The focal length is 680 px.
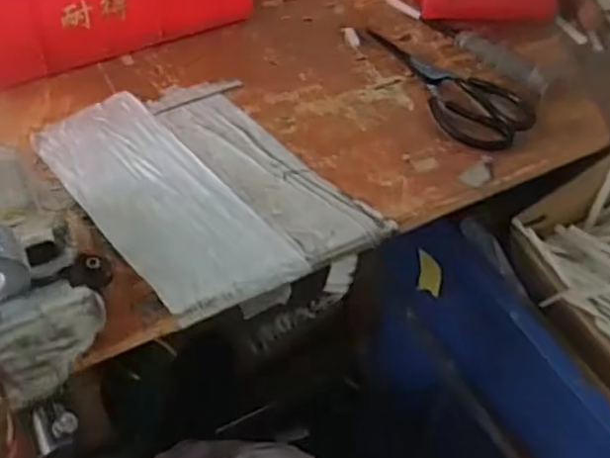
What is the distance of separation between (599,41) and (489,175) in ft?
0.918

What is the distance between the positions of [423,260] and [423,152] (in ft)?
0.608

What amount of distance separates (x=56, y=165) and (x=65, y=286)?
0.902ft

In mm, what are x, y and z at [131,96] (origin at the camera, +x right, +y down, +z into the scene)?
(-192, -147, 731)

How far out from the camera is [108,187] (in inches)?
25.48

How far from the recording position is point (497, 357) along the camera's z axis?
2.458ft

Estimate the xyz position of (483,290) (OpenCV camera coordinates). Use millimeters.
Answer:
(180, 59, 720)

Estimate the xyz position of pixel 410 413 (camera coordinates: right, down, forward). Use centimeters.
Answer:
(15.1, 26.4, 104.6)

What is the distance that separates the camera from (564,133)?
737 millimetres

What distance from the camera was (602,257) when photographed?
2.460ft

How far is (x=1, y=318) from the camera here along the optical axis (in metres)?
0.410

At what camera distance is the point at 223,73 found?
2.541 feet

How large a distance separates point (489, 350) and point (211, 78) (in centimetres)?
42.5

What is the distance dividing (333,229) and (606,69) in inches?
16.07

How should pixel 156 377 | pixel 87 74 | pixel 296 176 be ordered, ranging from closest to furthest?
pixel 296 176, pixel 87 74, pixel 156 377

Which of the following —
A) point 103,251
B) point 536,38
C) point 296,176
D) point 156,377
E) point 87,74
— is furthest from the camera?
point 156,377

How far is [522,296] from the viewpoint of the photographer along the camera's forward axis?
0.774m

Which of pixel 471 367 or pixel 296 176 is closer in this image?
pixel 296 176

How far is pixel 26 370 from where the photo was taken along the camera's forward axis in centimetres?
40.6

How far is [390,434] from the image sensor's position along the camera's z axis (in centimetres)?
115.4

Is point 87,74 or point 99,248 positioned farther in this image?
point 87,74

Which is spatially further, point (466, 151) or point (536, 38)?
point (536, 38)

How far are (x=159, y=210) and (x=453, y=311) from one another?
14.36 inches
